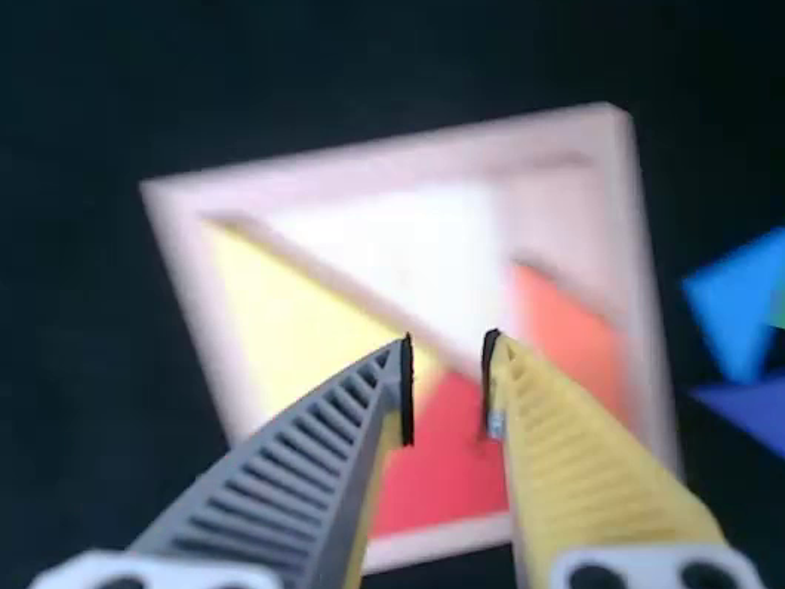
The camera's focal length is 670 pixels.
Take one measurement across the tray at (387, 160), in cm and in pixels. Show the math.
True size ≈ 12.5 cm
Edge pixels: (384, 141), (455, 554)
Size in the image = sqrt((455 - 384)^2 + (554 - 141)^2) = 419 px
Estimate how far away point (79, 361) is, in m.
0.18
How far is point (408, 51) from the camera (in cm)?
17.1
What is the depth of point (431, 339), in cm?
19.0
